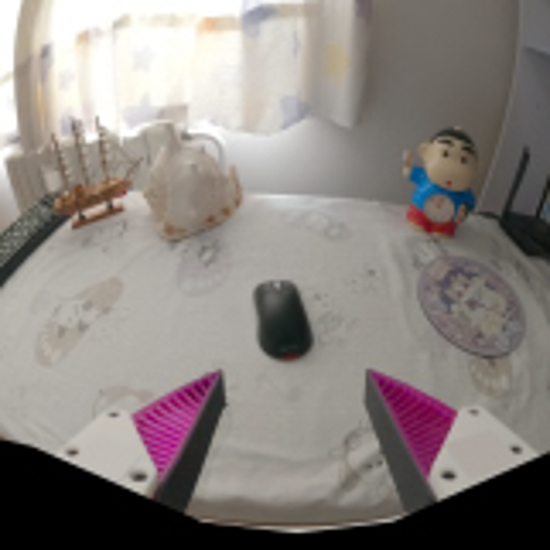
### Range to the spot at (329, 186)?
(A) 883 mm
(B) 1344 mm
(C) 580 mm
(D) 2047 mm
A

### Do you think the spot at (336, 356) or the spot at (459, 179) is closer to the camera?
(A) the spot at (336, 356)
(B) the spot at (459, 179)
A

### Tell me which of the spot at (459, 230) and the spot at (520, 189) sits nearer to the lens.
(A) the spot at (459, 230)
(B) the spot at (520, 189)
A

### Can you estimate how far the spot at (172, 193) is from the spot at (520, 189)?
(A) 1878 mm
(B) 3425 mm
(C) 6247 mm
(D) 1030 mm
D

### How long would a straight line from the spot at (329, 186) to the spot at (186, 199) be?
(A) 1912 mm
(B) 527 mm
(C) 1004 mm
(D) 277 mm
B

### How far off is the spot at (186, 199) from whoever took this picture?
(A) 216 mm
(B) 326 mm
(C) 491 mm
C

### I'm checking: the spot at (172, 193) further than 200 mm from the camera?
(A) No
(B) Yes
B

